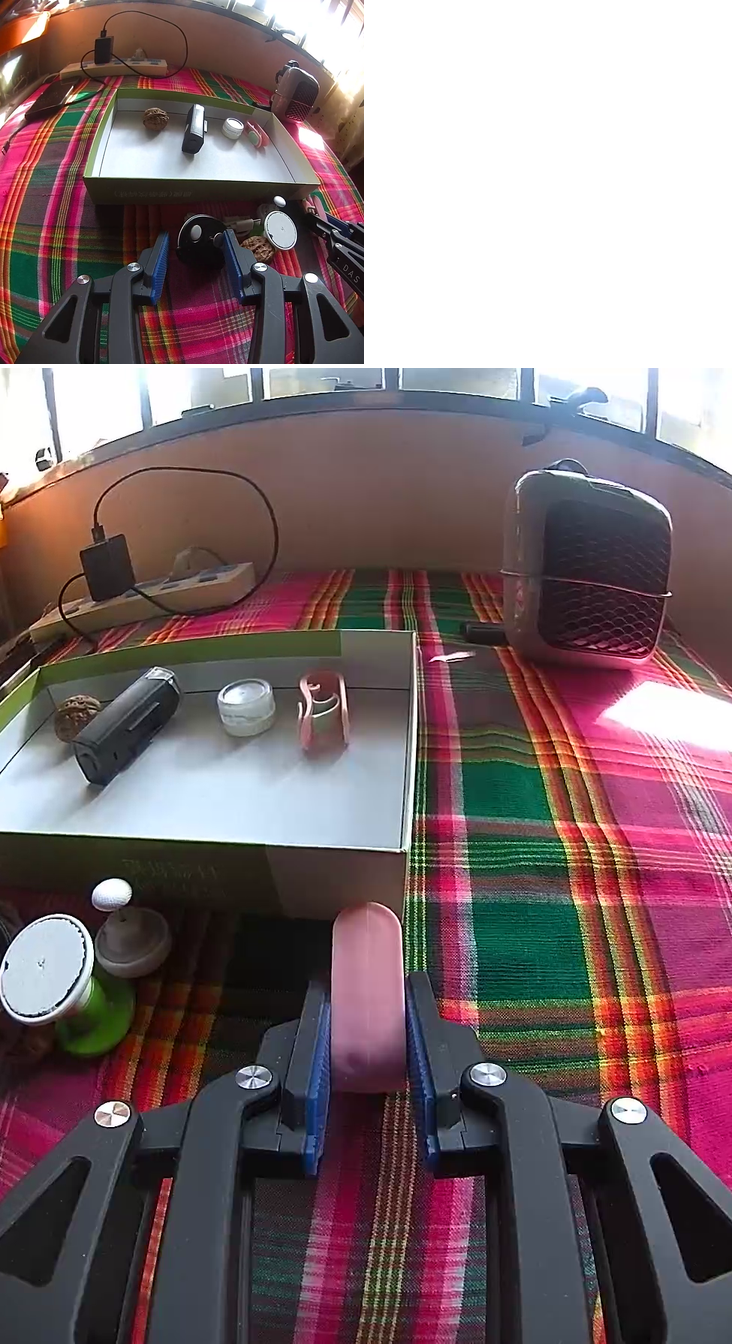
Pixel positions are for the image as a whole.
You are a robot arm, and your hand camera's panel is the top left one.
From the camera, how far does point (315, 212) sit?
15.1 cm

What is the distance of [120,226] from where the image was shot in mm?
125

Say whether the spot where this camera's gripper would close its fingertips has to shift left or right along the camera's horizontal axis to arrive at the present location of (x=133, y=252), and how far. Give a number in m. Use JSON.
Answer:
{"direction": "left", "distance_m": 0.046}

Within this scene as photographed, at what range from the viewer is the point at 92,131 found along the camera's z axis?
0.181 m

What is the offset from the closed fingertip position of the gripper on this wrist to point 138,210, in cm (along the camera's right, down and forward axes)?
(-4.6, -1.8, 0.7)

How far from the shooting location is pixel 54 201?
0.405 feet

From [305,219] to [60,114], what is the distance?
35.6cm

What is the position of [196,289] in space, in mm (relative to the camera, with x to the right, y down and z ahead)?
(9, 77, 106)

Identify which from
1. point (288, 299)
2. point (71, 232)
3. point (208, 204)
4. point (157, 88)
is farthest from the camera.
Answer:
point (157, 88)

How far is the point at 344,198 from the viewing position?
216 millimetres

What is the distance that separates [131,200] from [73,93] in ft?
0.856

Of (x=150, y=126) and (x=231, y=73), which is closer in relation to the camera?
(x=150, y=126)

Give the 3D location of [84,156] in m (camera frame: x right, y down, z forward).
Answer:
(-0.104, -0.028, 0.161)

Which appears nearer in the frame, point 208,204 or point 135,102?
point 208,204

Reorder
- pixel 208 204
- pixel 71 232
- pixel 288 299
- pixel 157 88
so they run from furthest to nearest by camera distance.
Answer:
pixel 157 88 > pixel 208 204 > pixel 71 232 > pixel 288 299

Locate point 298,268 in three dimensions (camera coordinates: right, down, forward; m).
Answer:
(0.114, 0.085, 0.126)

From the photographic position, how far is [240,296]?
6.1cm

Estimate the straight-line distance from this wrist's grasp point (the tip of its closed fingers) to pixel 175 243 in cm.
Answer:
1.7

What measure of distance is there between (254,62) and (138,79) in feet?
1.214

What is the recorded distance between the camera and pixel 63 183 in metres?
0.136

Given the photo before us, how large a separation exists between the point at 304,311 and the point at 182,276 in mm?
86

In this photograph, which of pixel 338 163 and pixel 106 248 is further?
pixel 338 163

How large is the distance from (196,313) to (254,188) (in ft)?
0.364

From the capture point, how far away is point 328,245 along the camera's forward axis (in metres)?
0.110

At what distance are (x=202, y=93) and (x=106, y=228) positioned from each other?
30.0 cm

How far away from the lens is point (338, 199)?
0.207 m

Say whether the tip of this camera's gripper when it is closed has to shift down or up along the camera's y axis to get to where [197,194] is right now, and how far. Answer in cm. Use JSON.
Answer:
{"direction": "up", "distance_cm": 3.1}
